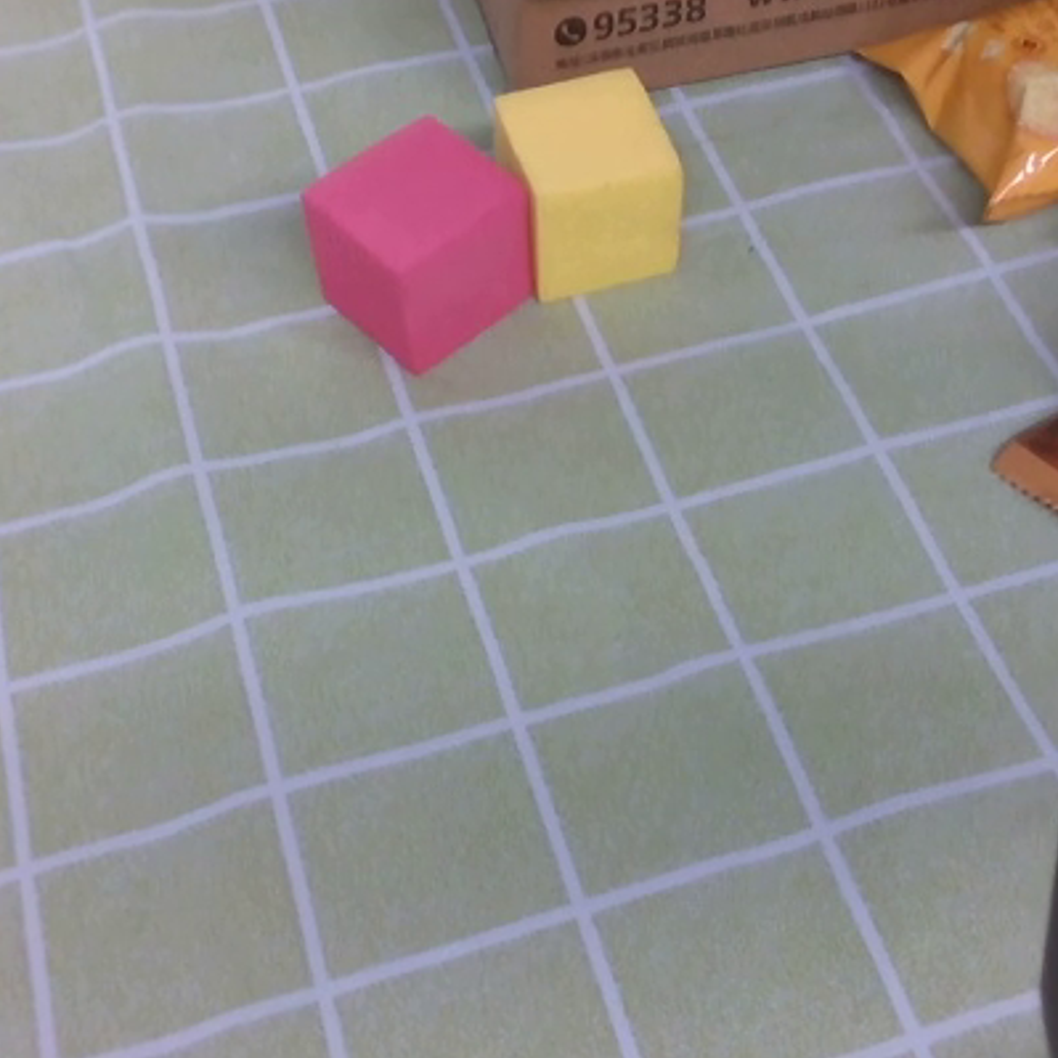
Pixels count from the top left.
<question>If the arm adds an item to the right end of the row formed by the pink cube at pixel <414, 224> and the yellow cube at pixel <587, 139>, which one does it go next to, the pink cube at pixel <414, 224> or the yellow cube at pixel <587, 139>?</question>
<answer>The yellow cube.</answer>
<question>If the arm must approach the yellow cube at pixel <587, 139> from the side without crossing over the pink cube at pixel <414, 224> in the image, should it come from the left or right?</question>
<answer>Right.</answer>
